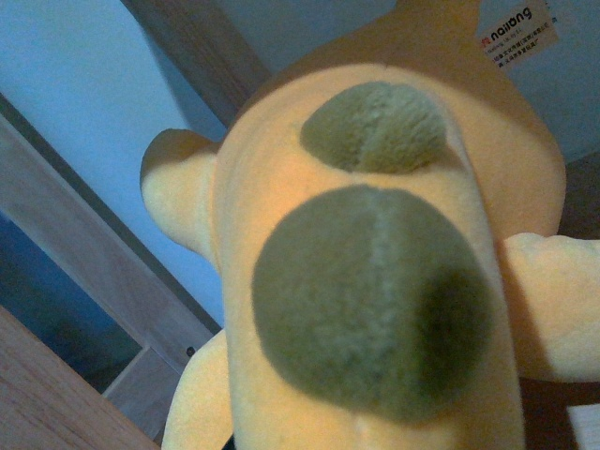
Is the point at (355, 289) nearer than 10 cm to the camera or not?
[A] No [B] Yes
B
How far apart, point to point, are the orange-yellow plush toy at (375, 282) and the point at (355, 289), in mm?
4 mm
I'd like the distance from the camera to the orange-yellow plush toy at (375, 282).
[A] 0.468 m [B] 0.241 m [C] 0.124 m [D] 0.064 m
D
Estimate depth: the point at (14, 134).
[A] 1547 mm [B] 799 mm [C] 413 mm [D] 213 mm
C
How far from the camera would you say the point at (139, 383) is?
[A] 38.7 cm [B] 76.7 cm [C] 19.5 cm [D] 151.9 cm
A
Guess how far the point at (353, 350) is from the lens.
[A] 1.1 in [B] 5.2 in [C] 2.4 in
C
